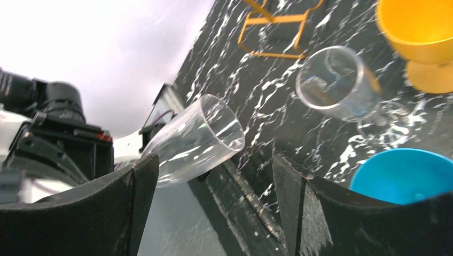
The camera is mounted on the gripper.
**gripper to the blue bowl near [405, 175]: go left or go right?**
right

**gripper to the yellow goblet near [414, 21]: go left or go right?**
right

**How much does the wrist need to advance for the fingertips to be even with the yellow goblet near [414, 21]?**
15.4 cm

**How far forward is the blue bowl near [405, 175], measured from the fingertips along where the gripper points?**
3.1 cm

